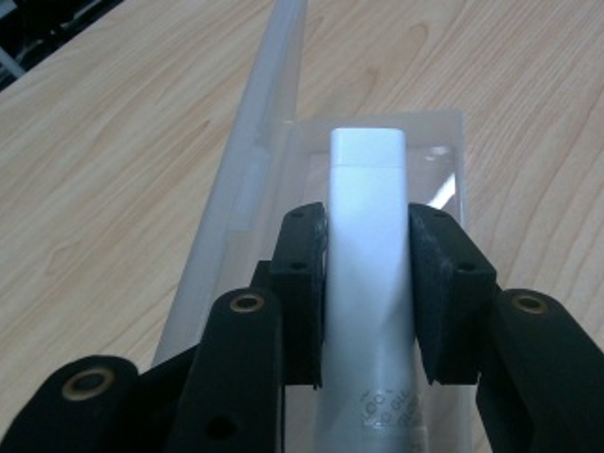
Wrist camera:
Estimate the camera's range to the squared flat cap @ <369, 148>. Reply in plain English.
The squared flat cap @ <369, 148> has a depth from the camera of 0.112 metres.
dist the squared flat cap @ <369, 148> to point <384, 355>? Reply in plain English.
The Euclidean distance from the squared flat cap @ <369, 148> to point <384, 355> measures 0.055 metres.
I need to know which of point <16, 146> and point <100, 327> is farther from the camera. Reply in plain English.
Of point <16, 146> and point <100, 327>, the one farther from the camera is point <16, 146>.
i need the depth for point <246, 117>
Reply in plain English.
In this image, the depth of point <246, 117> is roughly 0.090 metres.
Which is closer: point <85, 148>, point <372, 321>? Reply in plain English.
In the depth comparison of point <85, 148> and point <372, 321>, the closer one is point <372, 321>.
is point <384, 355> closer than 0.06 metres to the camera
no
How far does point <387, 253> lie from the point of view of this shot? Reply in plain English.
In this image, the depth of point <387, 253> is roughly 0.095 metres.
